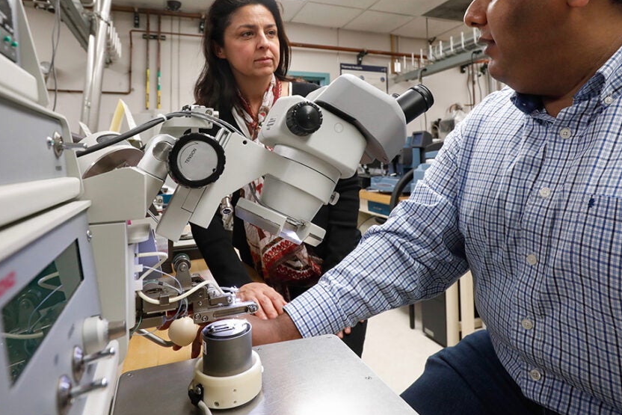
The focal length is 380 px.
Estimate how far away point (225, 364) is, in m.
0.492
